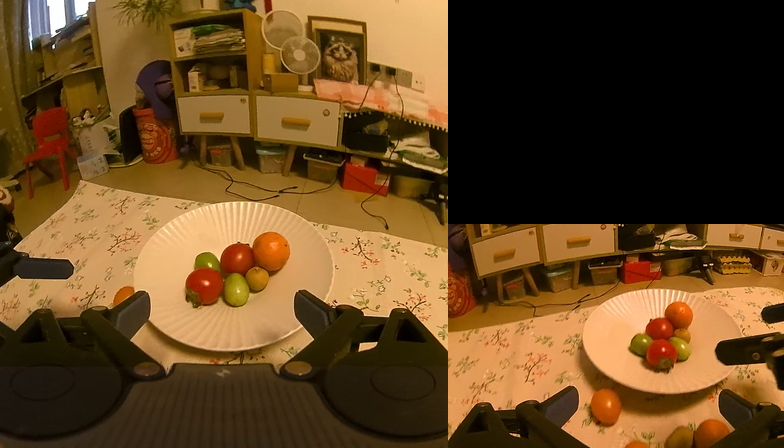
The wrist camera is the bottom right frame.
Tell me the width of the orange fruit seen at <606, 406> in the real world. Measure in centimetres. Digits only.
3.3
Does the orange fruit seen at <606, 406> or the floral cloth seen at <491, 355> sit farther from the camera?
floral cloth
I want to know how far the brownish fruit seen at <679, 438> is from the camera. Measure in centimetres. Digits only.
19.4
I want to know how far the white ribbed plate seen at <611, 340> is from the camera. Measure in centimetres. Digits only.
29.4
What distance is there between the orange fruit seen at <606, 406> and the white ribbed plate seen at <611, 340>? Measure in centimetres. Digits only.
10.3
